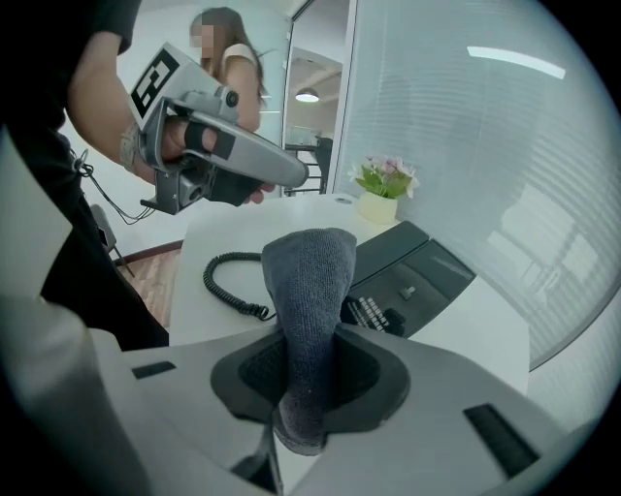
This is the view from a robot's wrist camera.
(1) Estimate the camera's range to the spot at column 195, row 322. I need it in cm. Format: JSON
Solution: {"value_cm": 13.6}
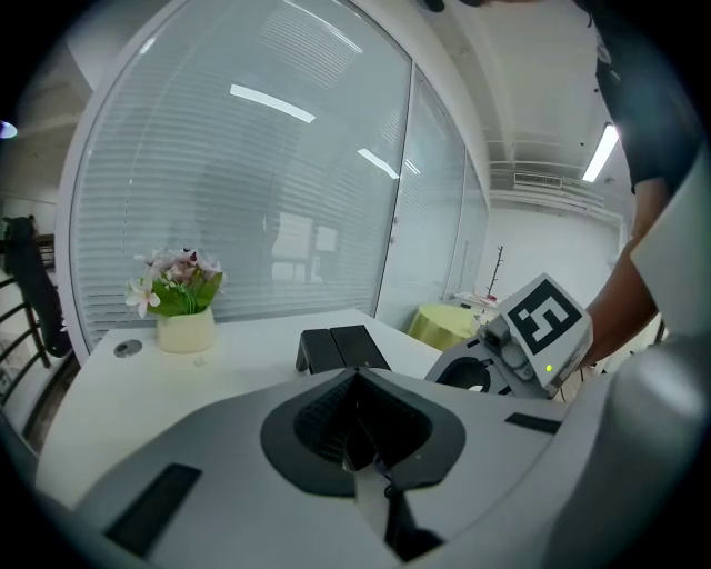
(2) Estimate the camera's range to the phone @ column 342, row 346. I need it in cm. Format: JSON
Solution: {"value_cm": 24.8}
